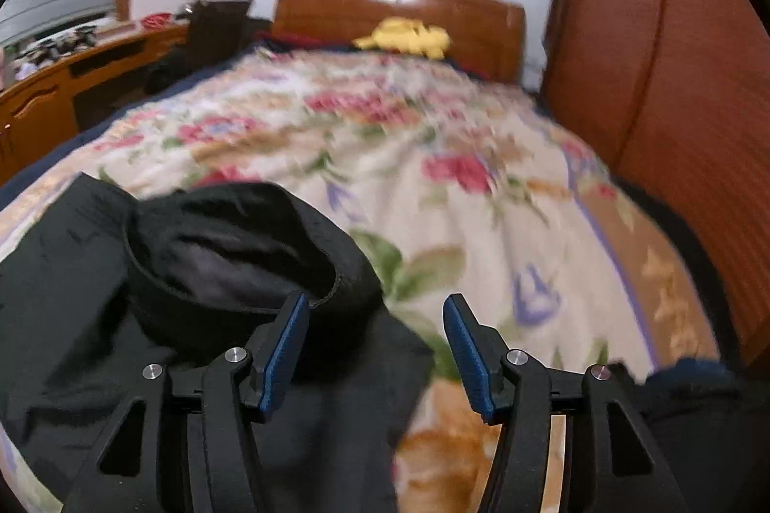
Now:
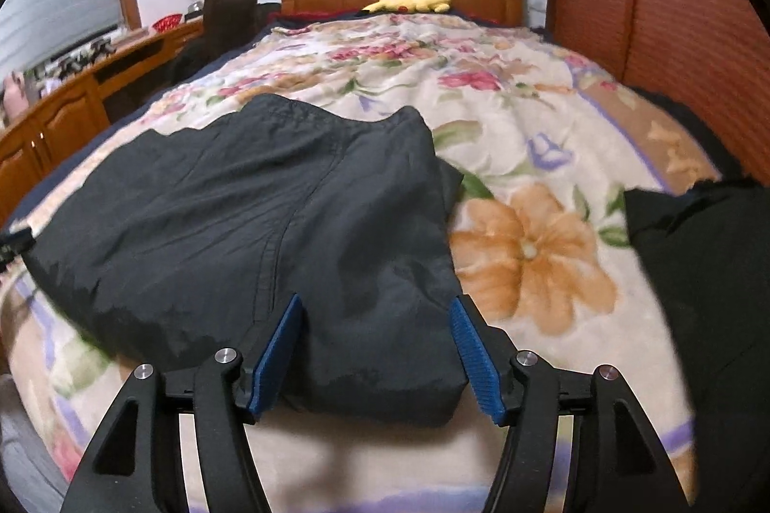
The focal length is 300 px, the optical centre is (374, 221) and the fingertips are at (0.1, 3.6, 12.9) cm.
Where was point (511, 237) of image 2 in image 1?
[473, 436]
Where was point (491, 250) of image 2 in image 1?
[450, 454]
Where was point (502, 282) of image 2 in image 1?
[453, 493]
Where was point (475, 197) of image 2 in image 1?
[443, 380]
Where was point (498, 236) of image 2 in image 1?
[460, 436]
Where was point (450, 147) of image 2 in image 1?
[424, 298]
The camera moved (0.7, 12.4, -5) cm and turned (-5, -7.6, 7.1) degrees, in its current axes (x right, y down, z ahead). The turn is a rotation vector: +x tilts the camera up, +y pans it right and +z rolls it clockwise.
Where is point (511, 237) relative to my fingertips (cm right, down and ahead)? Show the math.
Match in image 1: (473, 436)
Lens distortion: too large to triangulate
Depth ≈ 22.7 cm
Right of the camera ≈ 11.2 cm
Down from the camera ≈ 1.3 cm
From the fingertips = (right, down, depth) - fingertips = (11.2, 1.3, 22.7) - (0.1, 3.6, 12.9) = (11.1, -2.3, 9.8) cm
Would closing now pinch that exact spot? no
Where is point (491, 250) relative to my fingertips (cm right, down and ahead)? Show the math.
Match in image 1: (450, 454)
Lens distortion: too large to triangulate
Depth ≈ 21.7 cm
Right of the camera ≈ 9.0 cm
Down from the camera ≈ 2.2 cm
From the fingertips = (right, down, depth) - fingertips = (9.0, 2.2, 21.7) - (0.1, 3.6, 12.9) = (8.9, -1.4, 8.8) cm
Would closing now pinch that exact spot? no
